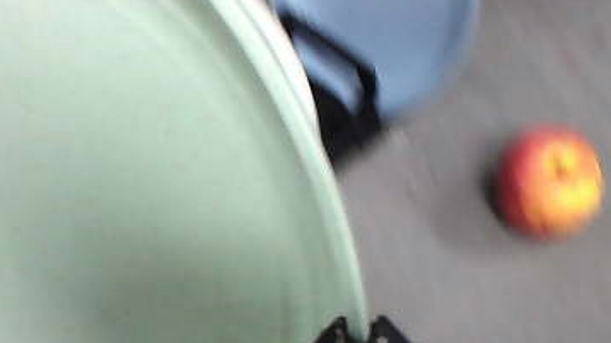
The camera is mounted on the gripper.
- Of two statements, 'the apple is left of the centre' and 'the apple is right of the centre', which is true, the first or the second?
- the second
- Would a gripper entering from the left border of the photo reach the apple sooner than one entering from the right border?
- no
